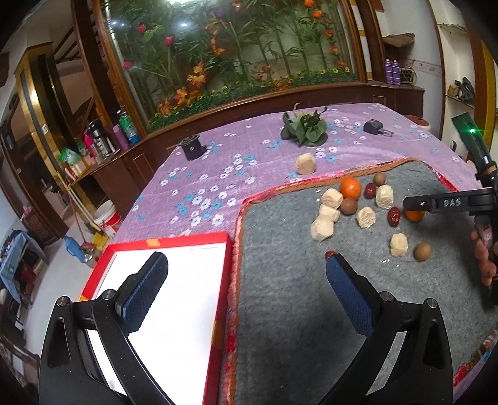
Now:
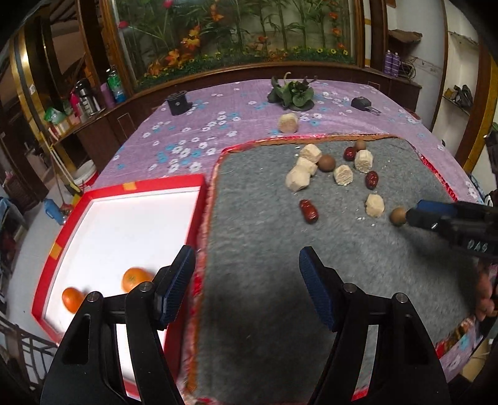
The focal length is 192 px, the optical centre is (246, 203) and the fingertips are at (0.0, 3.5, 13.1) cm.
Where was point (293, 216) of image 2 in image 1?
[320, 269]
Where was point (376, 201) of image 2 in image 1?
[400, 240]
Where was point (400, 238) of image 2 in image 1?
[424, 274]
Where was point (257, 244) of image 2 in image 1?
[286, 301]
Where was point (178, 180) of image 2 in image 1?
[202, 237]
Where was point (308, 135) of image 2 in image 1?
[327, 175]
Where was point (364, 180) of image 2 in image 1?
[387, 218]
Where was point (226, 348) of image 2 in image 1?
[261, 398]
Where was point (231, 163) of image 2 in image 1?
[253, 216]
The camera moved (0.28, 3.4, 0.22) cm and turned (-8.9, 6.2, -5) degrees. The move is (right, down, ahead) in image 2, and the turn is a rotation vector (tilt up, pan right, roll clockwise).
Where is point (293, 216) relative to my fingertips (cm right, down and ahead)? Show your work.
In image 1: (320, 269)
Lens distortion: too large to triangulate
Depth by eye ≈ 21.2 cm
Right of the camera = (x − centre x) × depth / focal length = (293 − 246) × 21.2 / 192 = 5.2 cm
Down from the camera = (y − centre y) × depth / focal length = (216 − 203) × 21.2 / 192 = 1.4 cm
Offset = (right, down, depth) − fingertips = (5.2, 1.4, 21.2) − (0.0, 3.5, 13.1) = (5.2, -2.1, 8.1) cm
Between the fingers? no
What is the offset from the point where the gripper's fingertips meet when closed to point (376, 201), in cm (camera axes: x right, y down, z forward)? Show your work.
In image 1: (400, 240)
Lens distortion: too large to triangulate
Depth by eye ≈ 19.2 cm
Right of the camera ≈ 15.6 cm
Down from the camera ≈ -0.3 cm
Offset = (right, down, depth) − fingertips = (15.6, -0.3, 19.2) − (0.0, 3.5, 13.1) = (15.6, -3.8, 6.1) cm
Between the fingers? no
